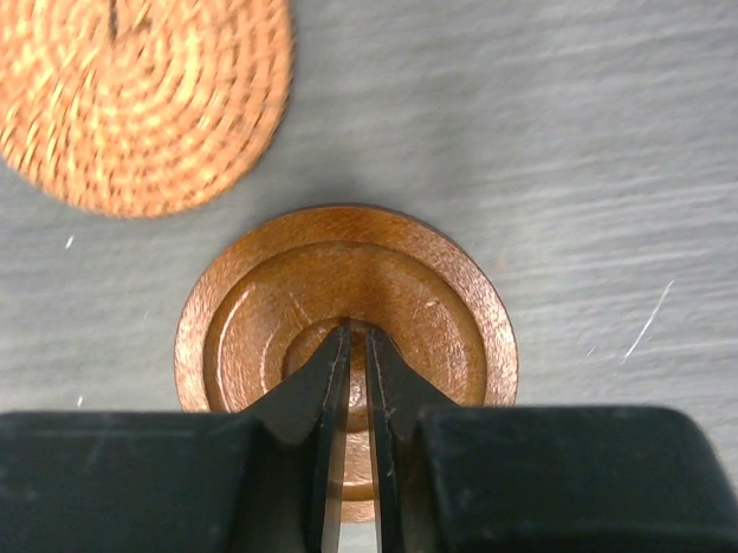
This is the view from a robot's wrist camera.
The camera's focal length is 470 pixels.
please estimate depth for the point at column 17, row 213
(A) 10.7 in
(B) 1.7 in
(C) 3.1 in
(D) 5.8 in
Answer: D
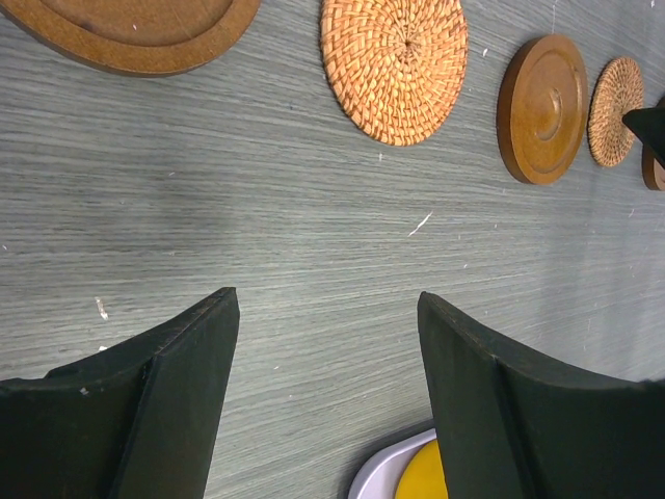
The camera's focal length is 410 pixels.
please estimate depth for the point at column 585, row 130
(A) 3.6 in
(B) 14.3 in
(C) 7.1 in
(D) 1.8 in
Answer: B
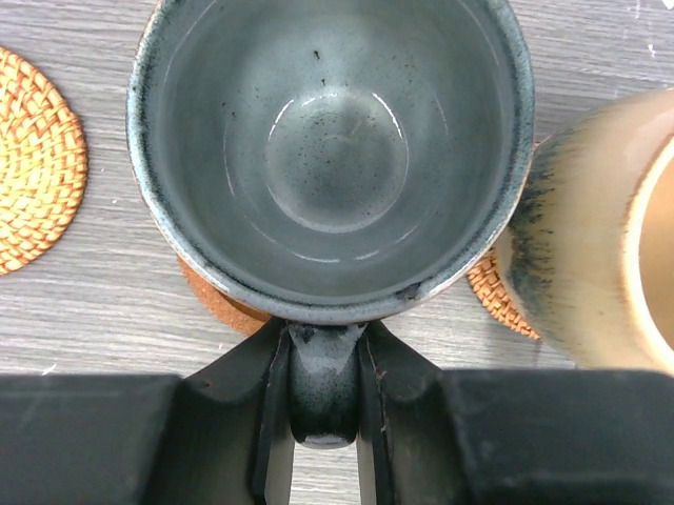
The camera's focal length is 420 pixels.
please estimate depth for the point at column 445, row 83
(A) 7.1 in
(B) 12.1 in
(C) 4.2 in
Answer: C
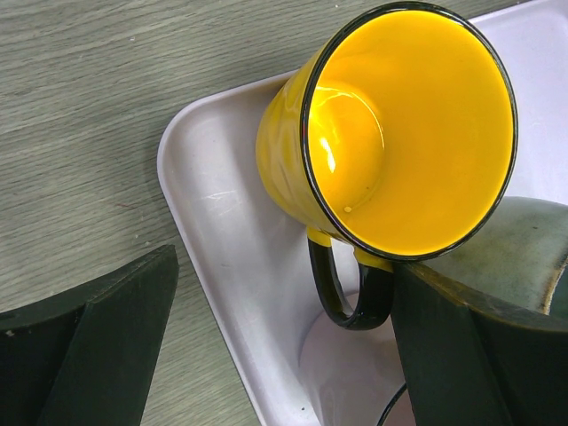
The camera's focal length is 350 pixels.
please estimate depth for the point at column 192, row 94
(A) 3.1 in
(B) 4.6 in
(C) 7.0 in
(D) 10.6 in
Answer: C
